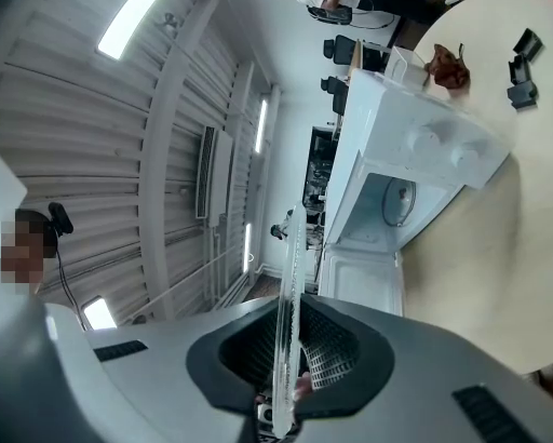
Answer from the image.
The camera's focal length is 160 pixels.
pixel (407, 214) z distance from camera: 14 in
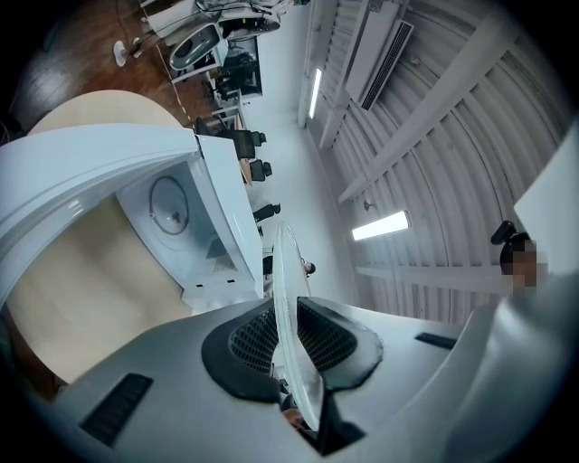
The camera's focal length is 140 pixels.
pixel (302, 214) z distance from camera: 125 in
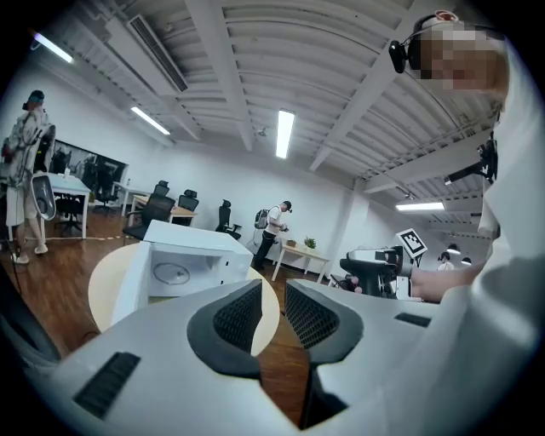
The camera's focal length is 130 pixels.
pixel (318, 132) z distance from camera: 83 in
